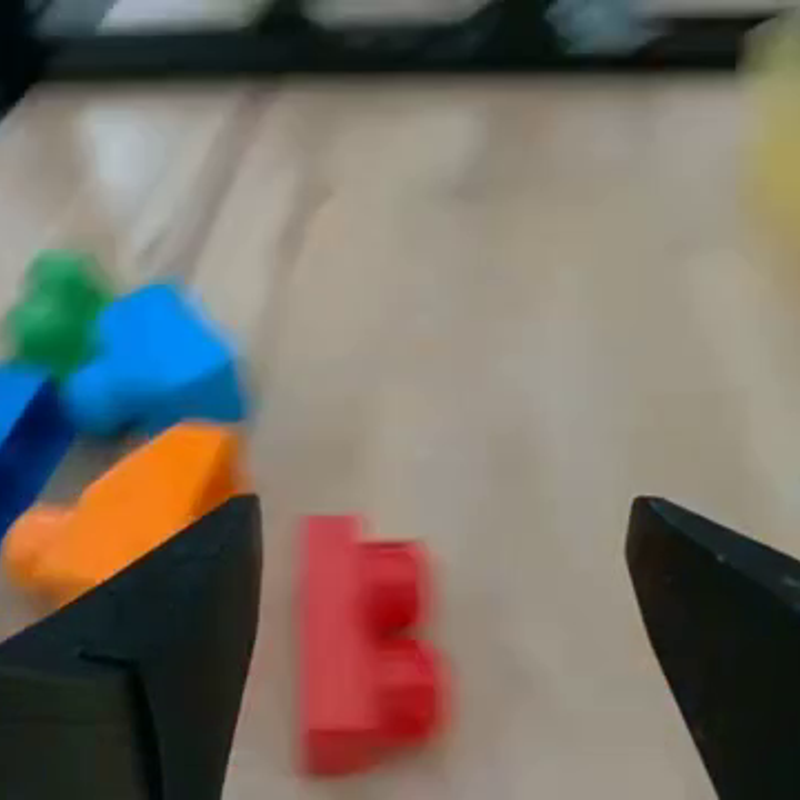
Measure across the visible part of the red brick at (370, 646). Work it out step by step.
True size: about 3.5 cm
Edges: (298, 646), (432, 646)
Size in pixels = 432 - 298 = 134 px
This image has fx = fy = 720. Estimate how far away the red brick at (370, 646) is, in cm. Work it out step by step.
Depth = focal length * true size / size in pixels = 720 * 3.5 / 134 = 18.8 cm
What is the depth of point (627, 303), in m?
0.321
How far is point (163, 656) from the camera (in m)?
0.068
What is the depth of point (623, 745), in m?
0.193
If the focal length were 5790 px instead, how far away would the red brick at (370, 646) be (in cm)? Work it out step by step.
Depth = focal length * true size / size in pixels = 5790 * 3.5 / 134 = 151.2 cm
